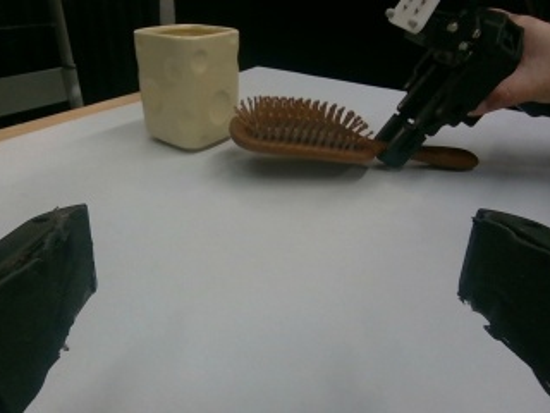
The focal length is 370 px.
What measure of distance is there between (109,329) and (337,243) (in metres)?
0.16

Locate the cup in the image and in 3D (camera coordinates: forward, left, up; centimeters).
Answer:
(189, 73), at (33.1, 7.7, 12.0)

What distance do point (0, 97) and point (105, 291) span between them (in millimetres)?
1720

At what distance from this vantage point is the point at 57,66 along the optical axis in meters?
1.79

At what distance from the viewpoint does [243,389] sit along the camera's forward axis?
169 millimetres

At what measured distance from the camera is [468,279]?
0.09 metres

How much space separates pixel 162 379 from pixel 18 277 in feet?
0.42

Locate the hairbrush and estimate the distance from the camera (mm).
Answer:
[299,129], 328 mm

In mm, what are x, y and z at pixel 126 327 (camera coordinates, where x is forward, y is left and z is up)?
(191, 79, -64)

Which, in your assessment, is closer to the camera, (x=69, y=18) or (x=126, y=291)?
(x=126, y=291)

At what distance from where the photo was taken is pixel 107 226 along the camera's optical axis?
26.5 centimetres

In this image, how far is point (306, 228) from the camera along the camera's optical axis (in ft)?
0.92

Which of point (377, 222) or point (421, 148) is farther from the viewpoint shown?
point (421, 148)

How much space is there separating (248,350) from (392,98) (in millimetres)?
489

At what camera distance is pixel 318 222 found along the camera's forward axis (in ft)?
0.94

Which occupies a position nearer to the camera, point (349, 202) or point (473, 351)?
point (473, 351)

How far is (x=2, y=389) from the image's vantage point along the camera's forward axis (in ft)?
0.19

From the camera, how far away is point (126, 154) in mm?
370

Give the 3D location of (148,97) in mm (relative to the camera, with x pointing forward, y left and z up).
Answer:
(366, 128, 110)
